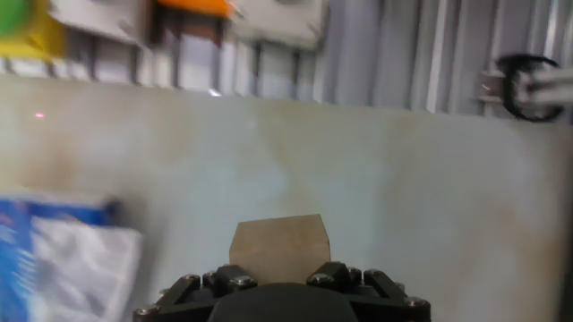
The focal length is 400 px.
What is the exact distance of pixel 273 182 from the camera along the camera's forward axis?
0.42m

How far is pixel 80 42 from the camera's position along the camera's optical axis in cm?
39.5

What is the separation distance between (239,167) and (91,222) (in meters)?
0.14

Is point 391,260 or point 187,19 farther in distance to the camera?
point 391,260

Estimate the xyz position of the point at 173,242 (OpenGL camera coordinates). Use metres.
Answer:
(-0.119, -0.088, -0.417)

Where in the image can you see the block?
[279, 246]

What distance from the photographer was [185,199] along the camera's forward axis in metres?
0.41

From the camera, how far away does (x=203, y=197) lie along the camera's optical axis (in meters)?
0.42

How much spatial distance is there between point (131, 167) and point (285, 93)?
0.568ft

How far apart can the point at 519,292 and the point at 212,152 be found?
36.9cm

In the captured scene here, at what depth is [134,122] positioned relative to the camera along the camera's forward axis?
40.6cm

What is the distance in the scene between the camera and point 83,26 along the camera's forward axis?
1.094ft

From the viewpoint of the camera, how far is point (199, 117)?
0.41 meters

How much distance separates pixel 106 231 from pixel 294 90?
224 millimetres

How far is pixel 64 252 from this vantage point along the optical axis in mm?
370

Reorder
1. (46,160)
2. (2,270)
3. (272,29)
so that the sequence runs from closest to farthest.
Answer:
(272,29), (2,270), (46,160)

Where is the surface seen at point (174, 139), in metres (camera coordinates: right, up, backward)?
(-0.116, 0.018, -0.409)

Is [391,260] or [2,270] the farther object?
[391,260]
